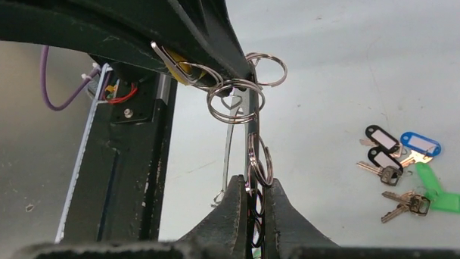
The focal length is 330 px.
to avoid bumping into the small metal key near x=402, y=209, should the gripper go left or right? left
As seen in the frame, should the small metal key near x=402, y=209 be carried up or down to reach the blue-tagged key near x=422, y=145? up
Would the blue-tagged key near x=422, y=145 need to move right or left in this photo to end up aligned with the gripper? left
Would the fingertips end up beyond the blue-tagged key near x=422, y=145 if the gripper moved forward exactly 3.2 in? no
